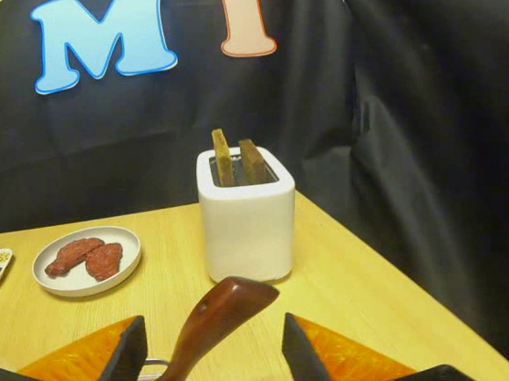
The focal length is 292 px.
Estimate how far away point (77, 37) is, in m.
0.555
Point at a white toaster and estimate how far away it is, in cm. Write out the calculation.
Pixel: (245, 216)
Opposite edges: (200, 205), (293, 206)
Apparent size = √((293 - 200)² + (206 - 205)²) = 93 px
Real size ≈ 10.7 cm
Distance = focal length × real size / apparent size = 292 × 10.7 / 93 = 33.6 cm
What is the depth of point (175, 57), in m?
0.645
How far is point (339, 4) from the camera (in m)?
0.631
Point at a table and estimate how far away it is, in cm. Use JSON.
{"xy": [359, 293], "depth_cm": 32.8}
